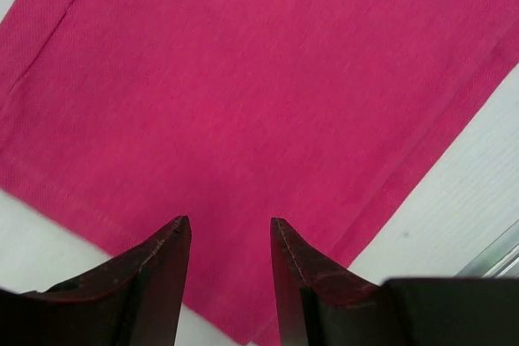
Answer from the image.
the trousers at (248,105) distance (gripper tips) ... 0.075 m.
